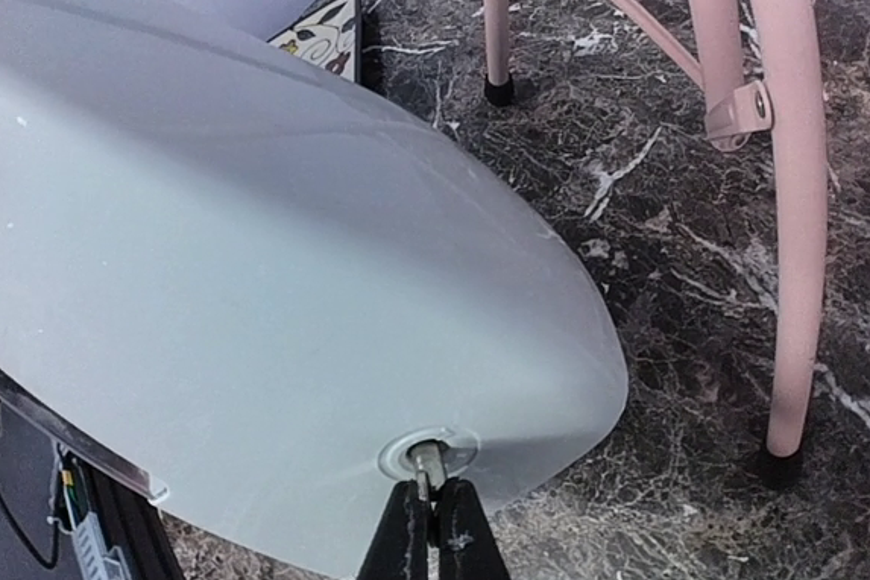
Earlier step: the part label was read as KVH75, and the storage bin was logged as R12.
- distance from camera to the small metal pin at x=427, y=457? [millimeters] Use a full sentence.
- Looking through the camera, the small metal pin at x=427, y=457 is about 91 mm away.
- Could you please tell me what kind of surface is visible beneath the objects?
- A dark, marbled surface with pale veins
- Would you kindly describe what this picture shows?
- A dark gripper is at a small metal pin set in a large, smooth, pale object, with pink tubular legs standing to the right and some wiring at the lower left.
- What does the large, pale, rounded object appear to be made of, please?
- It appears to be made of smooth, glossy plastic.
- Please give the horizontal and the vertical move that line up the jaws with the small metal pin at x=427, y=457. [millimeters] Use a full sentence.
- Aiming the tool tip at the small metal pin at x=427, y=457 without moving forward requires 1 mm to the left and 11 mm up.
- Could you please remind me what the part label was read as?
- The part label was read as KVH75.
